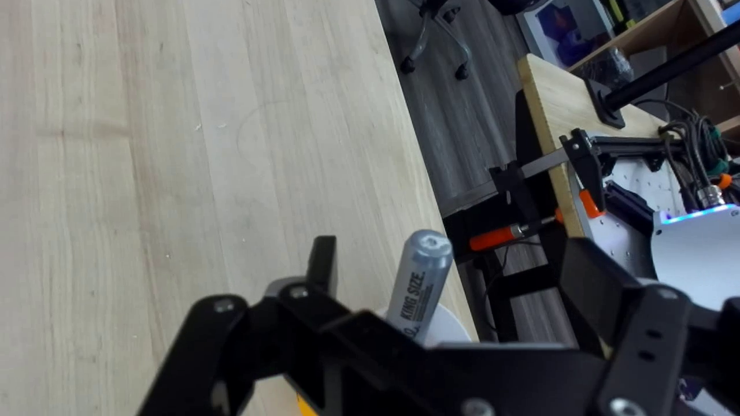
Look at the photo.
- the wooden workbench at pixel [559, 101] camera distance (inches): 24
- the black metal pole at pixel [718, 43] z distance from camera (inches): 23
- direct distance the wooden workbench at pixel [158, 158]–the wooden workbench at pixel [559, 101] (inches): 22
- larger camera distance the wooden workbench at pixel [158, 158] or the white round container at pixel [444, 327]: wooden workbench
